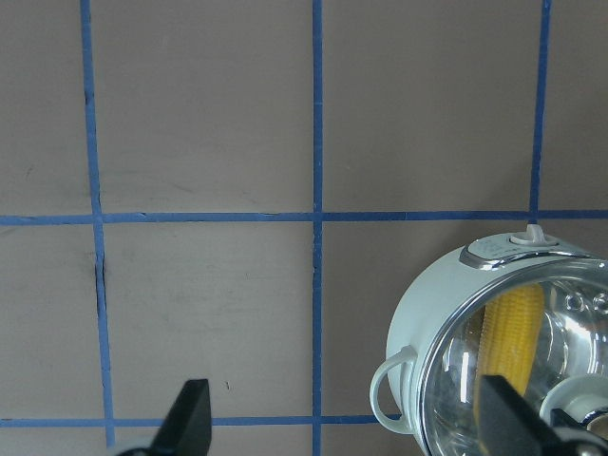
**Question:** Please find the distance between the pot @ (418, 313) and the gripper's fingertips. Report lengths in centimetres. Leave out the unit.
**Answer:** 26.9

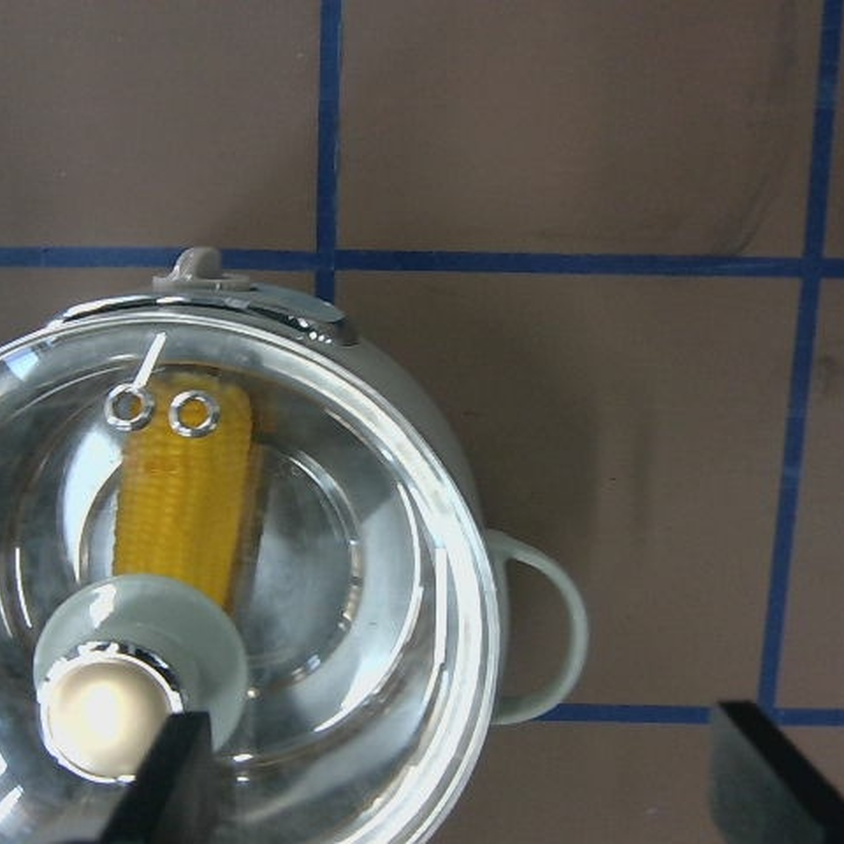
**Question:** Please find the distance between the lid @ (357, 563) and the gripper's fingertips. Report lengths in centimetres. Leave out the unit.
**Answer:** 22.7

